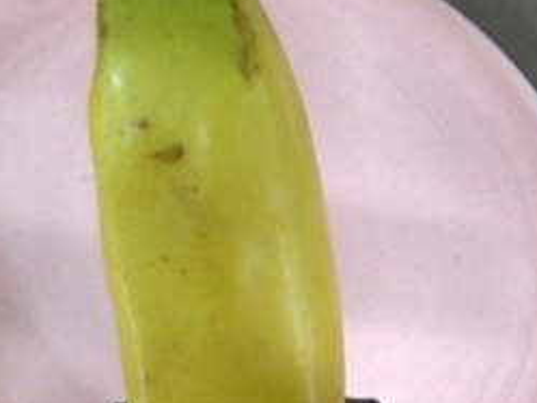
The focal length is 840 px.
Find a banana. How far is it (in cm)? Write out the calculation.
Pixel: (210, 186)
Opposite edges: (111, 287), (335, 278)
Size in pixels = √((335 - 111)² + (287 - 278)²) = 224 px
True size ≈ 3.6 cm
Depth = focal length · true size / size in pixels = 840 · 3.6 / 224 = 13.5 cm
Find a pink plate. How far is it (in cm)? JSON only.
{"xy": [462, 212], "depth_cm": 21.0}
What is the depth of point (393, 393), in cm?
23.0
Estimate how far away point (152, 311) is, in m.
0.132
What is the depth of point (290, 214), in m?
0.130
